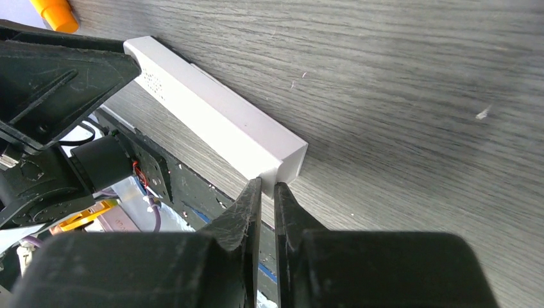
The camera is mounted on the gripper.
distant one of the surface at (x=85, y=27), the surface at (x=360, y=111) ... The surface at (x=85, y=27).
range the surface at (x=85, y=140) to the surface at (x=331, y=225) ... 36.1 centimeters.
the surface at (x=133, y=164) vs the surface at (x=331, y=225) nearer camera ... The surface at (x=331, y=225).
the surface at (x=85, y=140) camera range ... 37.1 centimeters.
